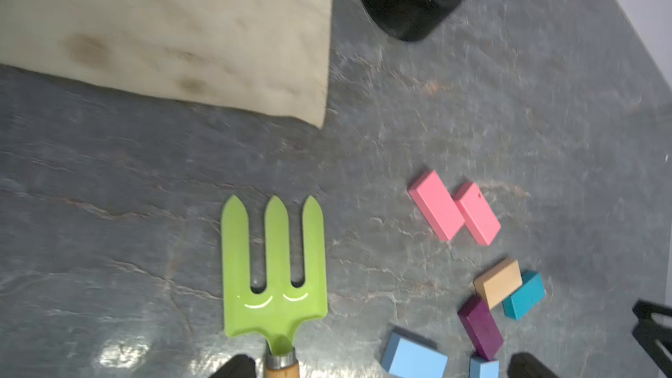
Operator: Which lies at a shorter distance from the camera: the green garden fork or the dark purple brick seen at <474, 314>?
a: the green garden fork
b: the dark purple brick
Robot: a
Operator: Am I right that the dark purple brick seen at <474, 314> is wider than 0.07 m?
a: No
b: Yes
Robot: a
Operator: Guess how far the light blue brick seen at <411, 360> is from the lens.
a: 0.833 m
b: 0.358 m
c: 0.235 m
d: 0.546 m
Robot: c
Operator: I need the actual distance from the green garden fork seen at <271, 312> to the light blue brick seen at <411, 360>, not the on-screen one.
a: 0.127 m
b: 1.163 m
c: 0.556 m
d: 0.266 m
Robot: a
